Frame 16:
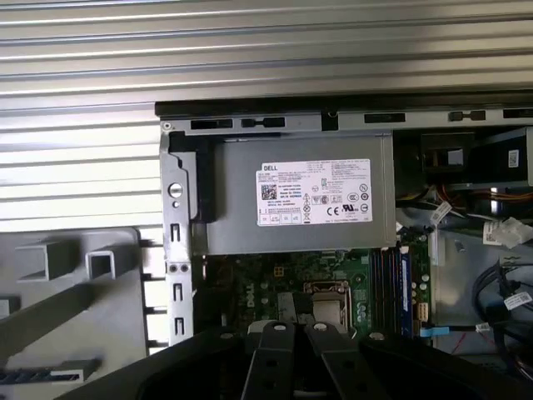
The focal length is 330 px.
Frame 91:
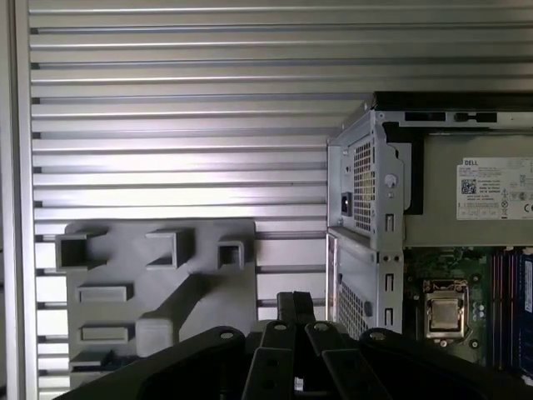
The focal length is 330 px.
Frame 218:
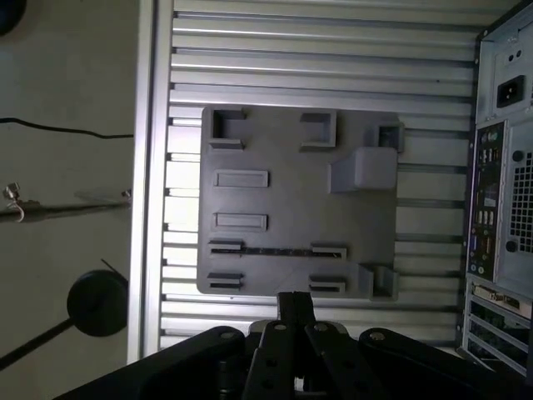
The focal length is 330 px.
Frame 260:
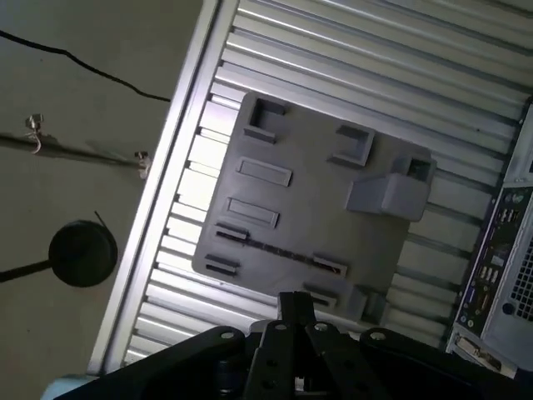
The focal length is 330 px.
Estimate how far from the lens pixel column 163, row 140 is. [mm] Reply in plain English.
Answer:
About 366 millimetres from the camera.
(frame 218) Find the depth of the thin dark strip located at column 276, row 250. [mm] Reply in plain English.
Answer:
About 360 millimetres.
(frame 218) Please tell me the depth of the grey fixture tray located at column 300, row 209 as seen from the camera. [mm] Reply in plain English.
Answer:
The grey fixture tray located at column 300, row 209 sits about 360 millimetres away.
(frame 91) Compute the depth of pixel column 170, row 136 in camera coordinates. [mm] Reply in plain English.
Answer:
It's roughly 377 millimetres from the lens.
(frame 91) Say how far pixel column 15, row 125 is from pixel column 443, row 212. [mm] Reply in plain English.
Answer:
The distance is about 456 millimetres.
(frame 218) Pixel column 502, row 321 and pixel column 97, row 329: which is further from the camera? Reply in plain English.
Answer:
Pixel column 97, row 329 is the more distant one.
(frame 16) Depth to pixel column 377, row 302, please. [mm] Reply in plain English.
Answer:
It's about 364 millimetres away.
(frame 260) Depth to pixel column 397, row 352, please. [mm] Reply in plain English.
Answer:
107 millimetres, roughly.
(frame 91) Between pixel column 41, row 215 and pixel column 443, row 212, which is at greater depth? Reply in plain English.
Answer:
That's pixel column 41, row 215.
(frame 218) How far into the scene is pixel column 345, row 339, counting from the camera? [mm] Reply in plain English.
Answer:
Roughly 109 millimetres.
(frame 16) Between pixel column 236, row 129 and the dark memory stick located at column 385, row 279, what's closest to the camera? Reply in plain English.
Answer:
Pixel column 236, row 129, it seems.
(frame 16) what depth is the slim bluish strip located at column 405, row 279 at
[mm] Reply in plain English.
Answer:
That's 344 millimetres.
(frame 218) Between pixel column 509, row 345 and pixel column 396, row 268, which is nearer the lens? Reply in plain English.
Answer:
It looks like pixel column 509, row 345 is nearer.
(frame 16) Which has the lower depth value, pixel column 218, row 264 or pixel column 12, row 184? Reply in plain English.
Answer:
Pixel column 218, row 264 is closer.
